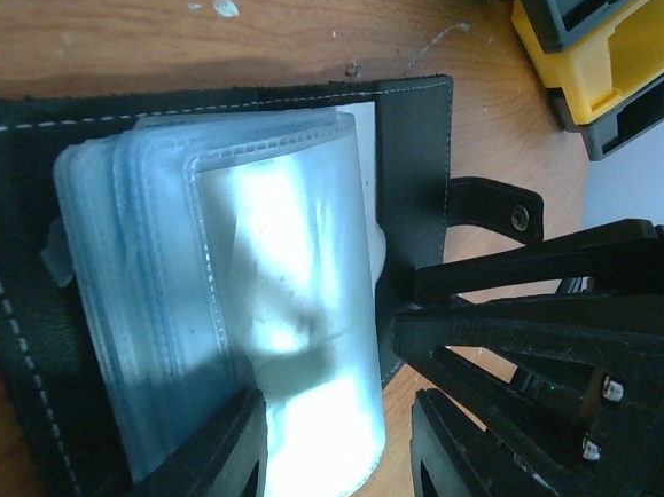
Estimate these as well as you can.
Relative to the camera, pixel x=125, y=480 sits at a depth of 8cm.
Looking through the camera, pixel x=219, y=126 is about 8cm away.
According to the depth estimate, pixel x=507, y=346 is 12cm from the camera.
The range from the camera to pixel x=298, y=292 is 9cm.
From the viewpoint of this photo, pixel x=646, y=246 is 14cm away.
